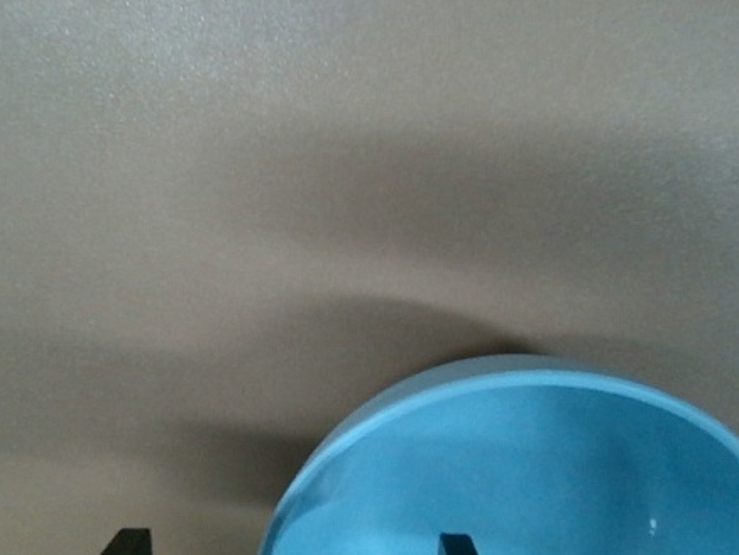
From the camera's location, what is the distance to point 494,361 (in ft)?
0.594

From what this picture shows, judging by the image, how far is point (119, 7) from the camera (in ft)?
0.574

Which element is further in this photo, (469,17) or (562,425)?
(562,425)

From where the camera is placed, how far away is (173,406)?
0.202 metres

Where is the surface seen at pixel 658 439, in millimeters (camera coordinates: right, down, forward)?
(82, 46, 186)

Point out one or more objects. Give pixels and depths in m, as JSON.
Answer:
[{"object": "blue bowl", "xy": [584, 513], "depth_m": 0.203}]

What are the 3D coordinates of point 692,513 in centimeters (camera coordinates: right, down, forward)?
(9.1, 6.7, 18.3)

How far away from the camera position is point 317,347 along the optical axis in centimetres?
19.8

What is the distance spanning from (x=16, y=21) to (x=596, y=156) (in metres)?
0.160

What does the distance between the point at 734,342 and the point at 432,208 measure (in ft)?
0.324

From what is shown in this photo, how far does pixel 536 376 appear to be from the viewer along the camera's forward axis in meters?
0.145

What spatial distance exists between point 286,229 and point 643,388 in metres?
0.102

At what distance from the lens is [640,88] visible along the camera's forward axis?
0.181 metres

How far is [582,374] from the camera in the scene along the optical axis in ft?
0.480

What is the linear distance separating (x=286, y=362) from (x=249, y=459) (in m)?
0.036

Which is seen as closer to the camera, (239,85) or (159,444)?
(239,85)

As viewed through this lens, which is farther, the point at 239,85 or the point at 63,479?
the point at 63,479

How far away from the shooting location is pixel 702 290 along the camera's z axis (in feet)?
0.634
